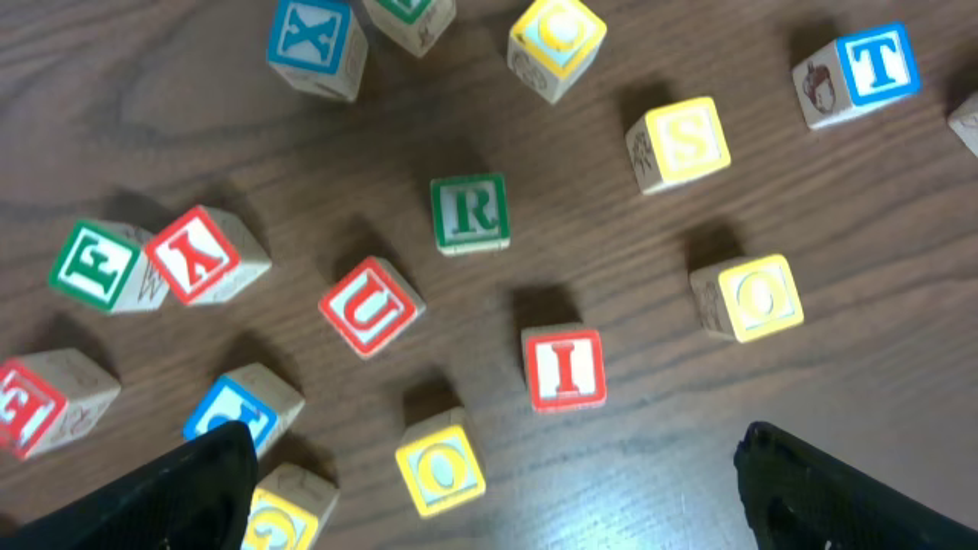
Question: From the camera's view, does putting your hand on the left side of the yellow-faced cube at column 674, row 139 and pushing move the yellow-faced cube at column 674, row 139 toward the green-marked cube at column 466, row 197?
Options: no | yes
Answer: no

Question: Counting pixel columns from the left edge, does the green-marked cube at column 466, row 197 sit in a lower-numbered column than the wooden cube at column 58, row 391?
Options: no | yes
Answer: no

Question: Should a gripper that must stay clear of the yellow-faced cube at column 674, row 139 avoid moving left from the wooden cube at column 58, row 391, as seen by the camera?
Options: yes | no
Answer: no

